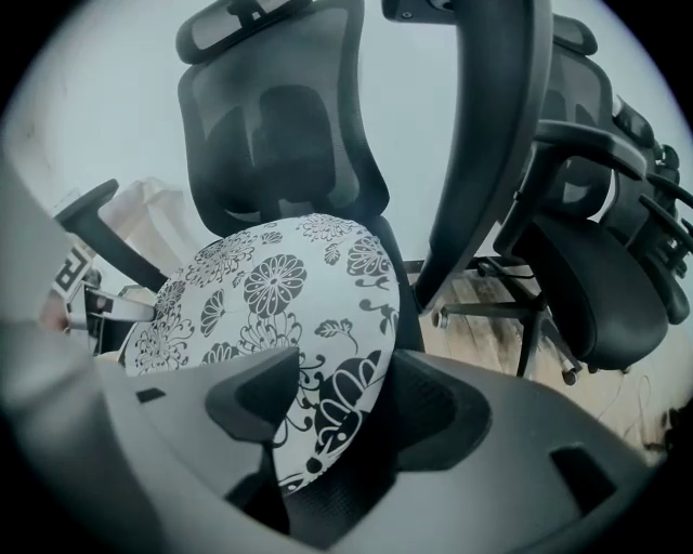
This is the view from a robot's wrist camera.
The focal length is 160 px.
Let me know the depth of the spot at (300, 334). Report lengths in centimeters. Answer in a sentence.
Its depth is about 12.2 cm.

depth from camera for the spot at (279, 166)
Report lengths in centimeters. Tell me briefly.
28.2 cm, roughly.

Depth reading at the spot at (322, 199)? Report lengths in centimeters. Tell me briefly.
Looks like 31.8 cm.

What's the camera depth reading for the spot at (201, 272)? Report lengths in centimeters. Answer in a sentence.
The spot at (201, 272) sits about 22.8 cm away.

Which is further into the scene, the spot at (317, 335) or the spot at (335, 129)? Tell me briefly.
Farther: the spot at (335, 129)

Find the real distance, not the image one, between the spot at (303, 223) and the spot at (300, 334). Report lengths in centimeters. Tell me briefly.
Looks like 20.0 cm.

Give the depth of the spot at (303, 223) relative to the camera. Report lengths in centimeters. Tell me briefly.
Roughly 26.6 cm from the viewpoint.

Give me the direct distance from the spot at (279, 166) to the spot at (317, 335). Report lengths in centimeters. Tell me briefly.
approx 33.0 cm

